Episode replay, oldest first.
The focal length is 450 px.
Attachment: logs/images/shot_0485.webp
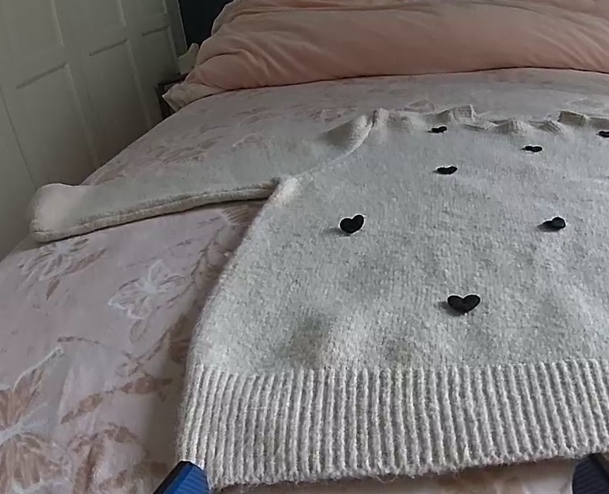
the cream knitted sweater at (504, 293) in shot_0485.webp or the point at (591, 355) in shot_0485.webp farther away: The cream knitted sweater at (504, 293) in shot_0485.webp
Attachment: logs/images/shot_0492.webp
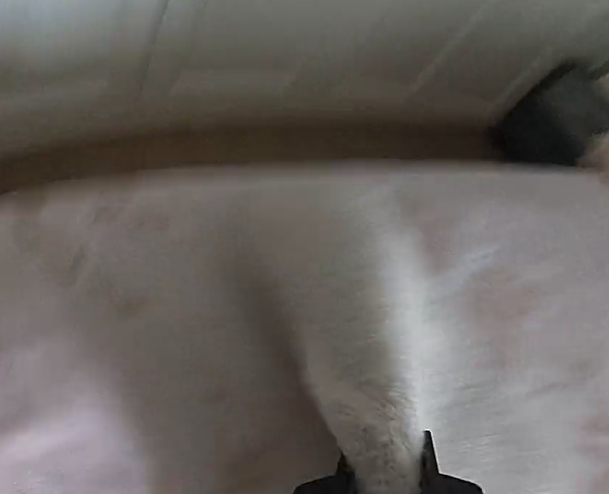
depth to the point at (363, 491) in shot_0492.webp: 92 mm
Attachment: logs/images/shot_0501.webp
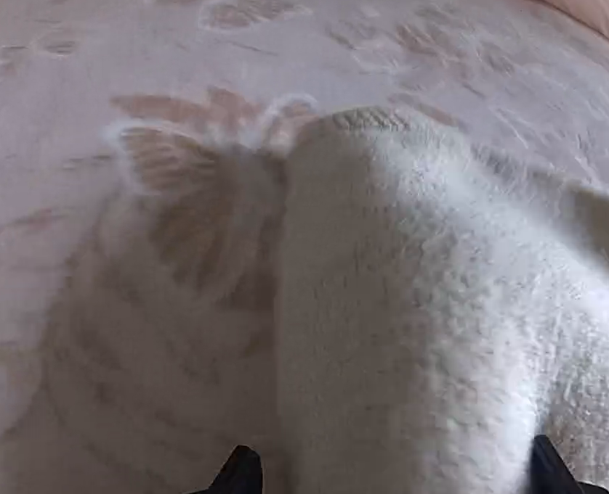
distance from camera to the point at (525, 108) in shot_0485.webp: 636 mm
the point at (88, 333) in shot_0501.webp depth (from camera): 135 mm
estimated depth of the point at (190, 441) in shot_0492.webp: 125 mm
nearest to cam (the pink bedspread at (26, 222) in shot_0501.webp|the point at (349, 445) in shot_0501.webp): The point at (349, 445) in shot_0501.webp
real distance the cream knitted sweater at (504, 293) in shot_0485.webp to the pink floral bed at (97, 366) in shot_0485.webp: 274 mm
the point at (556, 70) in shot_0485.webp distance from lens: 919 mm
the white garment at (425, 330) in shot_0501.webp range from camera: 97 mm
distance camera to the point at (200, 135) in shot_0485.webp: 742 mm
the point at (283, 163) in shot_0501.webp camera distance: 203 mm
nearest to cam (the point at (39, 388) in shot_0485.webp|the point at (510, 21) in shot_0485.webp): The point at (39, 388) in shot_0485.webp
